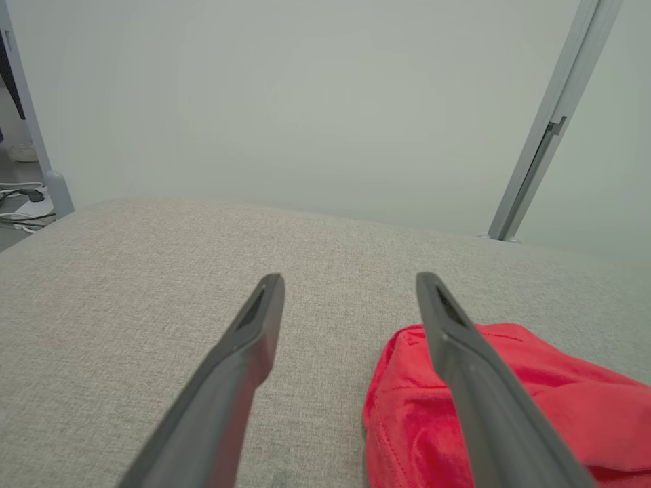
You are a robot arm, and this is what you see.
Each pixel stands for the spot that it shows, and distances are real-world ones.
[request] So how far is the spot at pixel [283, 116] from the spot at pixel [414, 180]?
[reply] My estimate is 0.288 metres.
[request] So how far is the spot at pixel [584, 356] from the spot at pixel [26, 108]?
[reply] My estimate is 0.997 metres.
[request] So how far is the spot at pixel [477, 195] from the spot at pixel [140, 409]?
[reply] My estimate is 0.676 metres.
